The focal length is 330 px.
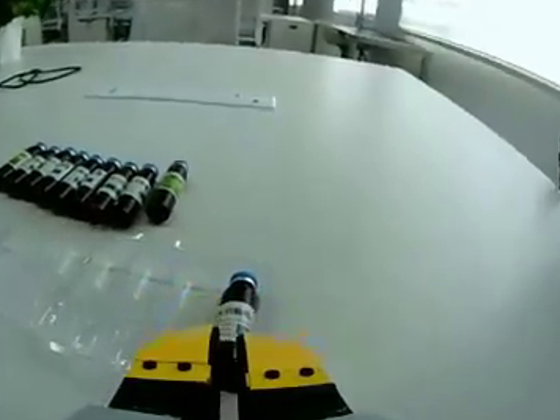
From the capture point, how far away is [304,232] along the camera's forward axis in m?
0.24

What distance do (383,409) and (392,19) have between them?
8.232 ft

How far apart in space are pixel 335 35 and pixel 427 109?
5.825 ft

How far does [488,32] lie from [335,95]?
1.21 metres

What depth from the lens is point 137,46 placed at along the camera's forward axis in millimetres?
837

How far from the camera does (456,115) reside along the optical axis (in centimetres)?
59.8

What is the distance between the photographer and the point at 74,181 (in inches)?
8.74

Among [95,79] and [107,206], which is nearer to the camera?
[107,206]

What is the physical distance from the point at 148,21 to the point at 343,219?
4.314 ft

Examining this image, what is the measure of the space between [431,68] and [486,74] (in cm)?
43.4

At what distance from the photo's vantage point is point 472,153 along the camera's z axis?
434 millimetres

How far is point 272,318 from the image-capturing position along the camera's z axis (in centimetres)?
17.6

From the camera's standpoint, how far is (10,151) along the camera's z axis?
27.1 cm

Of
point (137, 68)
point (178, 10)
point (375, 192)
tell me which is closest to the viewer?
point (375, 192)

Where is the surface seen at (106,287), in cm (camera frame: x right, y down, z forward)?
(-9.9, 4.8, 17.1)

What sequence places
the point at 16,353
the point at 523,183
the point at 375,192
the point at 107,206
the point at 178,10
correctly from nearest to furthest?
1. the point at 16,353
2. the point at 107,206
3. the point at 375,192
4. the point at 523,183
5. the point at 178,10

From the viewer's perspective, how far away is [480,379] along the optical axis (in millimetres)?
148

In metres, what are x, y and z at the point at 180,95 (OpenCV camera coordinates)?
(-0.149, -0.172, 0.464)

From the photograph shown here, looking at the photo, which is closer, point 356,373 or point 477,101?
point 356,373

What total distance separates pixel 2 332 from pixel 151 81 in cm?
50.3

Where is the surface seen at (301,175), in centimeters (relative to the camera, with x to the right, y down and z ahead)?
(2.0, -3.2, 30.9)

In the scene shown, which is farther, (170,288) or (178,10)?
(178,10)

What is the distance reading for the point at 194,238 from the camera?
220 mm
